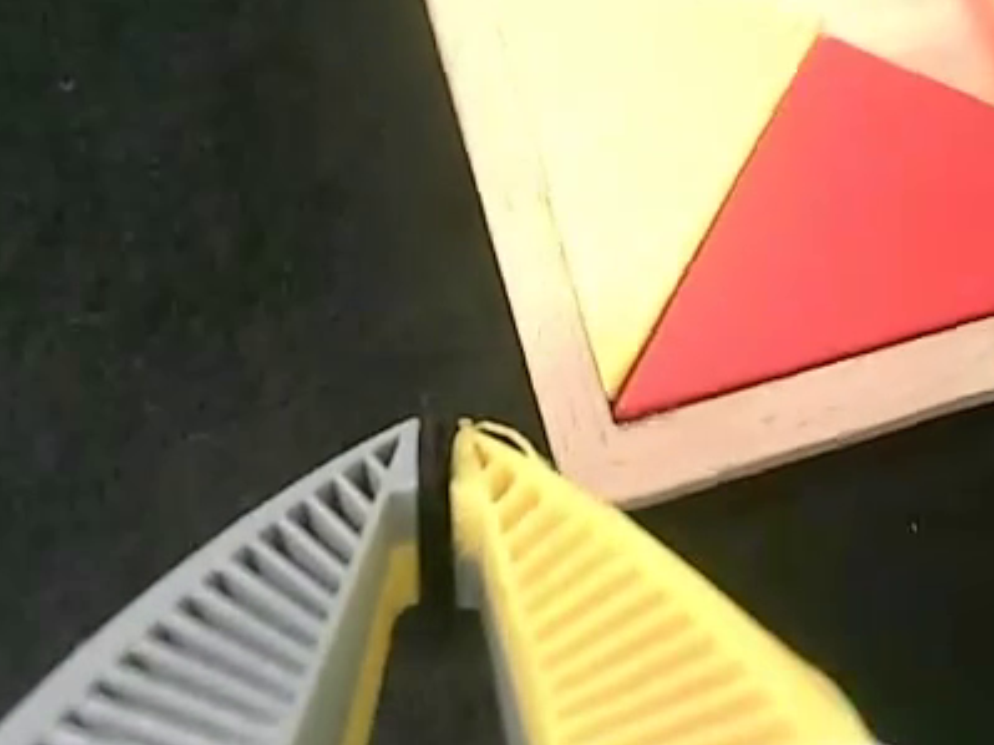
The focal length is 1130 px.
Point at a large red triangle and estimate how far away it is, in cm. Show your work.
Location: (898, 208)
Opposite edges: (869, 54), (948, 324)
Apparent size = sqrt((948 - 869)^2 + (324 - 54)^2) = 281 px
Actual size ≈ 4.5 cm
Depth = focal length * actual size / apparent size = 1130 * 4.5 / 281 = 18.1 cm
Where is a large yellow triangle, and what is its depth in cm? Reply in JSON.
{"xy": [653, 71], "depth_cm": 18.5}
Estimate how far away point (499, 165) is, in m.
0.18
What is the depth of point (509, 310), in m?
0.17
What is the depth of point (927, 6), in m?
0.18
